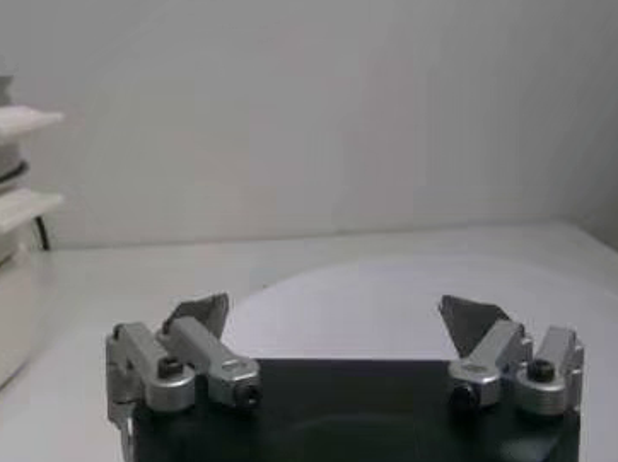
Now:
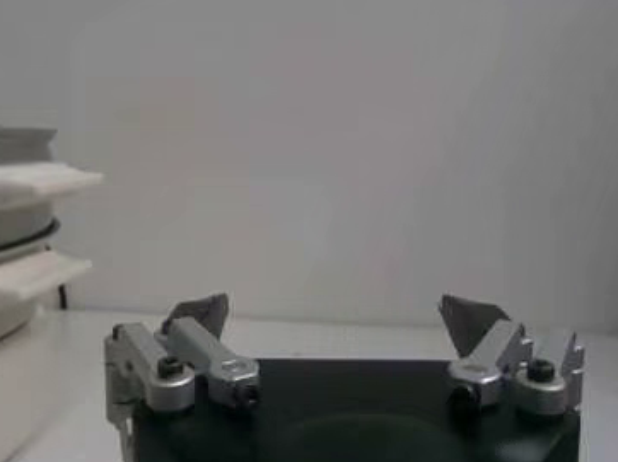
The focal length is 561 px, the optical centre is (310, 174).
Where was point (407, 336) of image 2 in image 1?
[370, 240]
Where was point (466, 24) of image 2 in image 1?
out of view
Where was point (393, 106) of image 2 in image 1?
[340, 24]
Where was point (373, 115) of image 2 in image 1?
[321, 34]
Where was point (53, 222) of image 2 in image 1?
[22, 163]
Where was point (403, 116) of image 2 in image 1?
[351, 33]
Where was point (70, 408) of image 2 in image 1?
[63, 330]
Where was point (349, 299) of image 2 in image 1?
[314, 212]
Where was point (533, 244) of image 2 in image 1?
[482, 145]
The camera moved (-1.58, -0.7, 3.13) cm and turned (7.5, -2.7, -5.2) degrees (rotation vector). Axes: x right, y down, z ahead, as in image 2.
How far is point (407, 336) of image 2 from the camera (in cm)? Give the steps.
Same point in image 1: (370, 240)
Lens distortion: small
With the camera's turn undone = (370, 240) rotated by (-7.5, 2.7, 5.2) degrees = (389, 323)
Disparity in x = 389 - 407 = -18 px
Pixels from centre = 389 - 310 = 79 px
Depth = (focal length × move right - pixels from centre × move ahead) / disparity = (561 × (-1.58) - 79 × 3.13) / (-18) = (-886.38 - 247.27) / (-18) = -1133.65 / (-18) = 63.0 cm
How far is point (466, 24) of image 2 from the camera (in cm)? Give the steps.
Same point in image 1: out of view, so can't triangulate
Depth ≈ 61.9 cm
